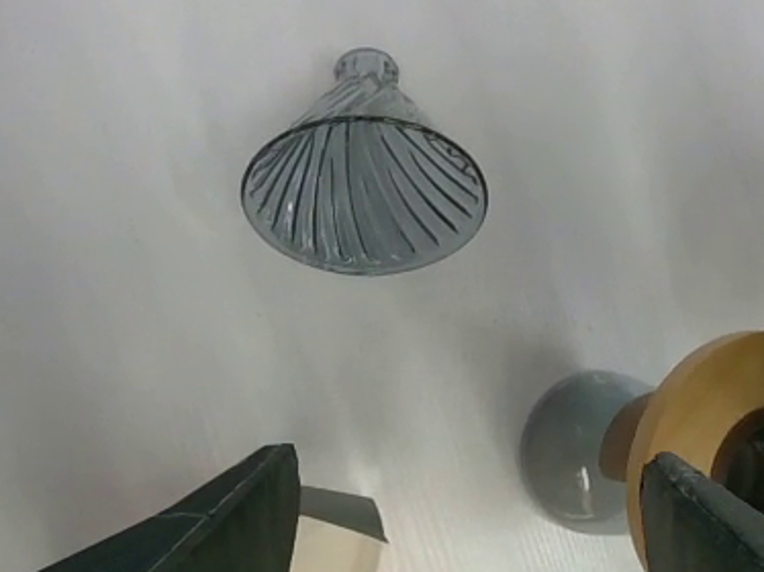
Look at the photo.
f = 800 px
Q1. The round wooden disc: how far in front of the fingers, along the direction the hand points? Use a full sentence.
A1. The approach depth from the fingertips to the round wooden disc is about 11.8 centimetres.

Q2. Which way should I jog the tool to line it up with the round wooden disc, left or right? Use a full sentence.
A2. The round wooden disc lies to the gripper's right.

